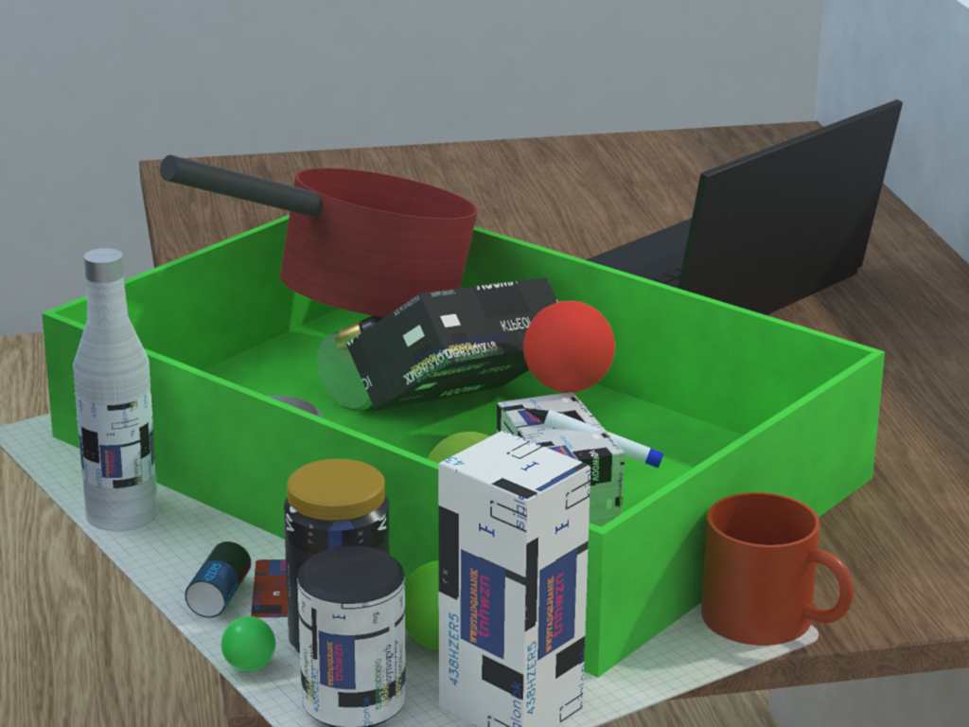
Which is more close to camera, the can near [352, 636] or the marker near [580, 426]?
The can.
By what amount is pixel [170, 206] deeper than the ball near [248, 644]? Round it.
0.9 m.
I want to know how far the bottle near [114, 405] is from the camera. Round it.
1.7 m.
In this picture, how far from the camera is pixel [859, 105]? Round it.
2.6 m.
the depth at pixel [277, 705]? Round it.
1.5 m.
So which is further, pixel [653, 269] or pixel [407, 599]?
Pixel [653, 269].
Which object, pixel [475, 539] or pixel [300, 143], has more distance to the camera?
Pixel [300, 143].
